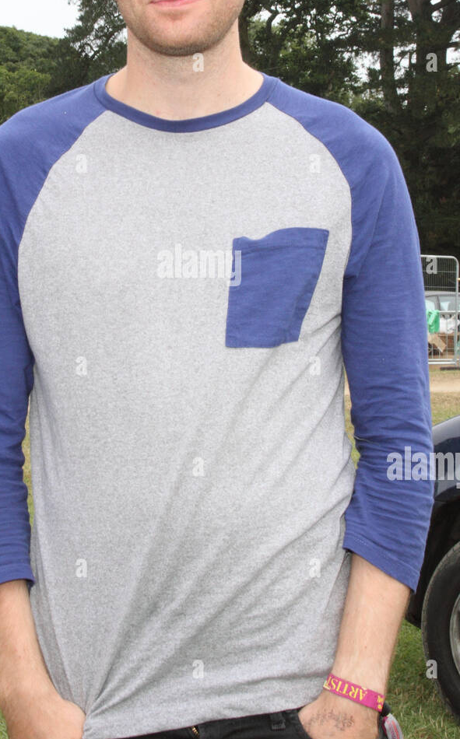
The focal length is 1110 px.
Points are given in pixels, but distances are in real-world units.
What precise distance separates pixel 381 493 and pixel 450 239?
34867 mm

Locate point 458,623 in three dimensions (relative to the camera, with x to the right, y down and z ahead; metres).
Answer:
(0.80, 0.89, 4.00)

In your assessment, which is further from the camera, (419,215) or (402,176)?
(419,215)

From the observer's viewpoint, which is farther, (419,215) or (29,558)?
(419,215)

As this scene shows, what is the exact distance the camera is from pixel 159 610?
1794 millimetres

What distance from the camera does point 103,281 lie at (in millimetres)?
1794

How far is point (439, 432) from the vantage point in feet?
13.9

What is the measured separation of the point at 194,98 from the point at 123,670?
3.16ft

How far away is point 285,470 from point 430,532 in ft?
8.42

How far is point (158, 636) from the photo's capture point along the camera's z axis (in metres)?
1.79

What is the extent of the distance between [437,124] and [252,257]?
35154mm

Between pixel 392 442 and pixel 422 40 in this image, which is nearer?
pixel 392 442

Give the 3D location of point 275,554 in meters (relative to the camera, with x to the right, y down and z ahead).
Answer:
(0.07, 0.29, 1.79)

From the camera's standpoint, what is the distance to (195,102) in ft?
6.28

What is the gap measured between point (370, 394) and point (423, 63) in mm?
35036

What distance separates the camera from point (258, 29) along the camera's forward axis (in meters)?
37.7

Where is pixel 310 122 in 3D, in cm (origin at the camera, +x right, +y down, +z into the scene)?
(14, -44, 194)

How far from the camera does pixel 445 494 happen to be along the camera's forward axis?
410cm

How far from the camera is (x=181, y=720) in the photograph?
1758 millimetres

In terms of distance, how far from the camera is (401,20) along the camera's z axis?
36.0 metres

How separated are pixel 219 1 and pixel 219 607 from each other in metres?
1.02
